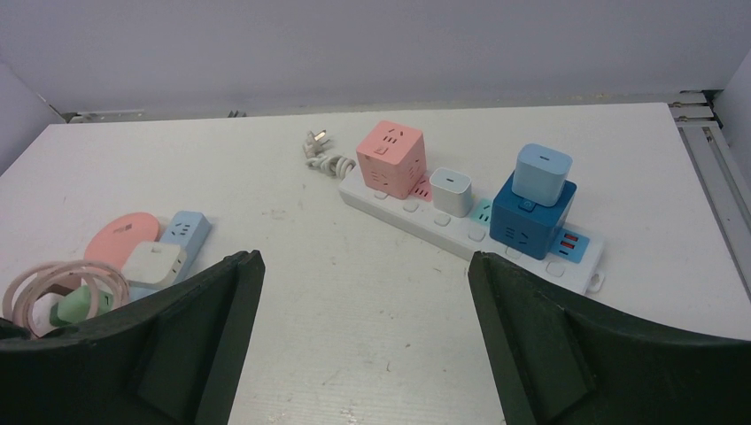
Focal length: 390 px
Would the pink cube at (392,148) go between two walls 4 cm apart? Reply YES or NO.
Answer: NO.
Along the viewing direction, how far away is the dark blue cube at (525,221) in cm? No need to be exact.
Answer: 36 cm.
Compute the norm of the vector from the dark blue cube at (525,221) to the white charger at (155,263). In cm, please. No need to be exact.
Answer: 43 cm.
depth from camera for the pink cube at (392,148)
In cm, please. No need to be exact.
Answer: 43 cm.
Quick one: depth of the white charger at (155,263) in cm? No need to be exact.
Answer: 47 cm.
